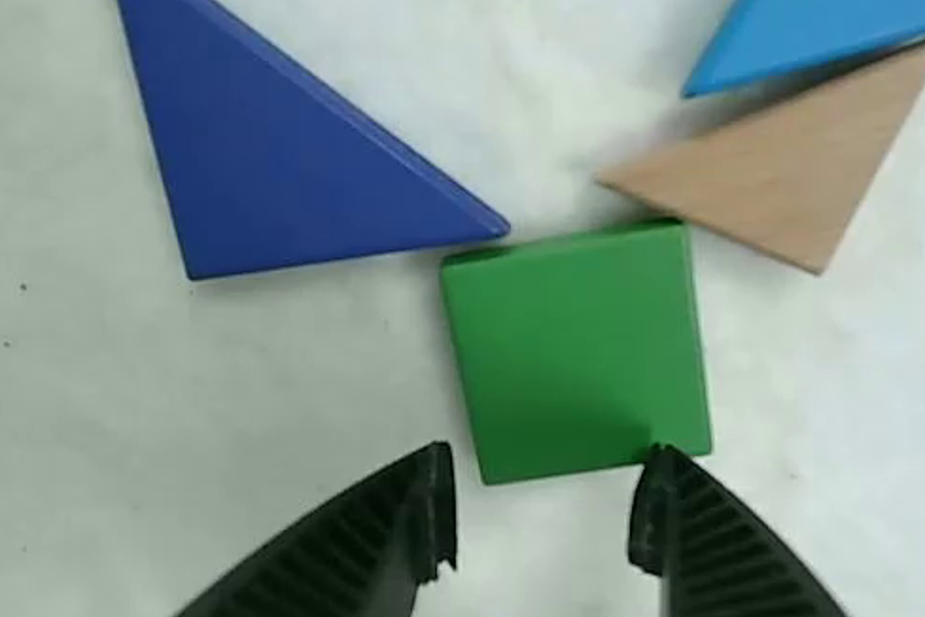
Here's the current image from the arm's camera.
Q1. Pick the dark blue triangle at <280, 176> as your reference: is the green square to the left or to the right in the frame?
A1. Right

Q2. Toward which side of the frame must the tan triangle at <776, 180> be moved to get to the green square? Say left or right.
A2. Left

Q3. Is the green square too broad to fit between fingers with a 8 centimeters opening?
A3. Nope

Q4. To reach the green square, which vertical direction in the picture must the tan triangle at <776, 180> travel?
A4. Down

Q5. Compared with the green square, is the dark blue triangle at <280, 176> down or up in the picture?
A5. Up

